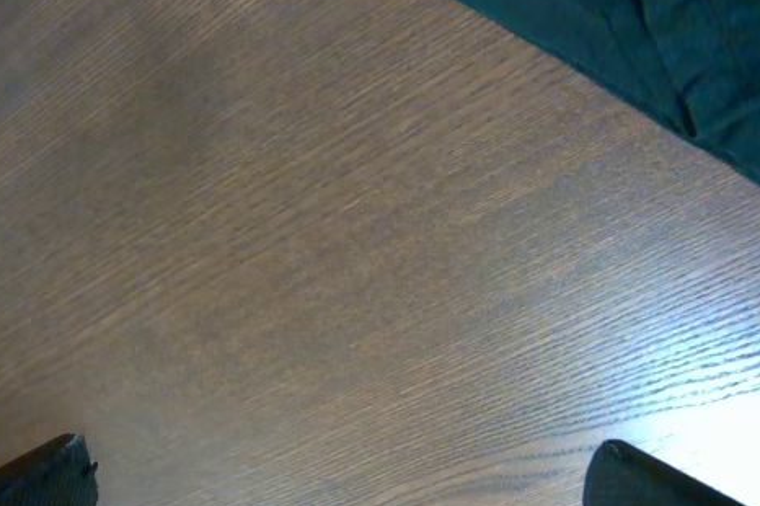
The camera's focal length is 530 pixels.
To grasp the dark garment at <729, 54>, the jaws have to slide right.
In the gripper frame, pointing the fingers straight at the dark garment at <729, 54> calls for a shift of 165 millimeters right and 62 millimeters up.
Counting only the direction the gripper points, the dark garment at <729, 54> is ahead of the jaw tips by 171 millimeters.
